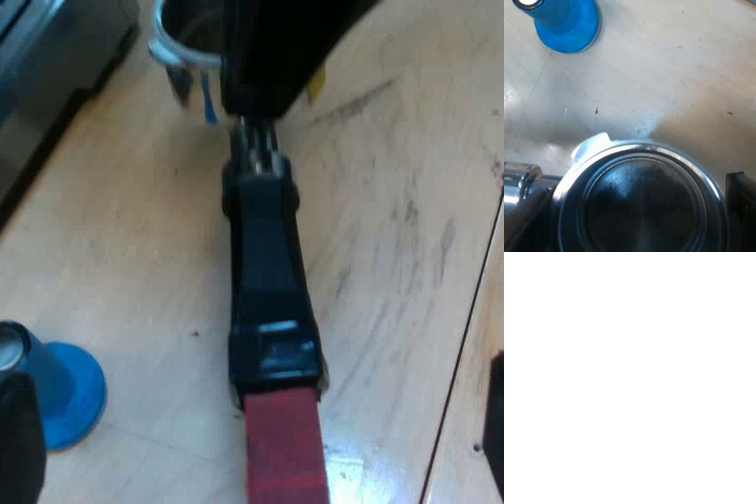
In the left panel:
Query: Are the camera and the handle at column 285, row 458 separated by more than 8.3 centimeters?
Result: Yes
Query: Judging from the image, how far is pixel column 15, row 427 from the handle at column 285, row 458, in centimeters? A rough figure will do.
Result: It's about 7 centimeters.
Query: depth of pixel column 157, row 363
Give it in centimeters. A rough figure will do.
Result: I'd estimate 31 centimeters.
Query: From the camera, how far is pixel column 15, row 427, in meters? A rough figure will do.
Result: 0.11 meters from the camera.
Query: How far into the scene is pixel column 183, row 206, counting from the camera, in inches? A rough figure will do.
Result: Estimated at 14 inches.
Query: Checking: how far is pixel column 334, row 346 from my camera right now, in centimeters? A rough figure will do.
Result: Pixel column 334, row 346 sits about 31 centimeters away.
